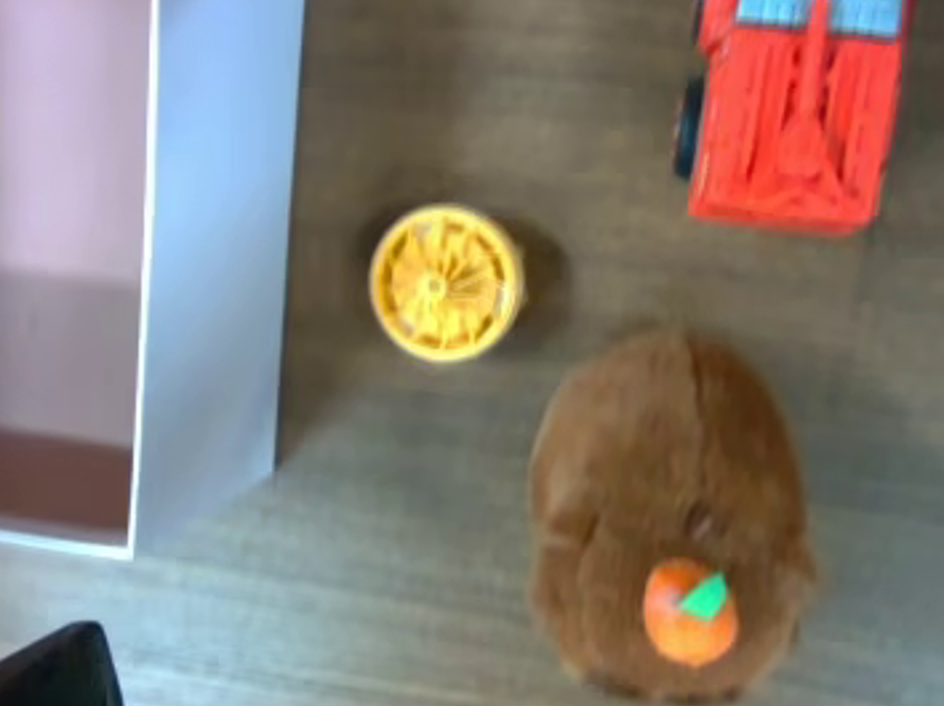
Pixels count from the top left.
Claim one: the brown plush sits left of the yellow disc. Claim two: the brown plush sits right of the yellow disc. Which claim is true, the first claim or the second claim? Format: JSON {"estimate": "the second claim"}
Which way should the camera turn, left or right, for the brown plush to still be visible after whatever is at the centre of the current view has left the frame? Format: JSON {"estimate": "right"}
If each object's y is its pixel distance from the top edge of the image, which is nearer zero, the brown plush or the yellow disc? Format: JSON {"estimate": "the yellow disc"}
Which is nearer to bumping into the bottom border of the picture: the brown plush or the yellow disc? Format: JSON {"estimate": "the brown plush"}
